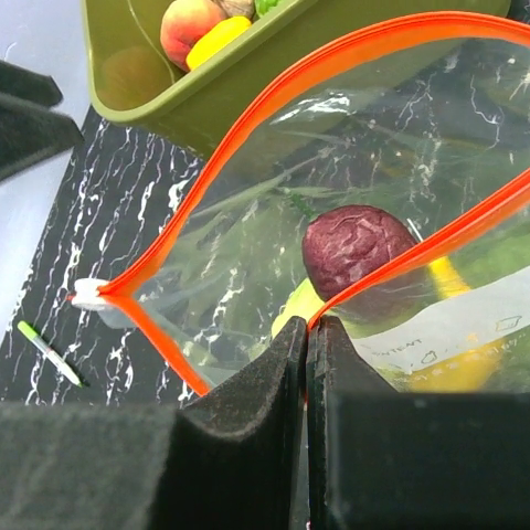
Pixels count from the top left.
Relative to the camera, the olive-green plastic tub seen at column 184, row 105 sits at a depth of 37.2 cm.
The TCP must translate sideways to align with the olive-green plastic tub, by 10.5 cm to the left.
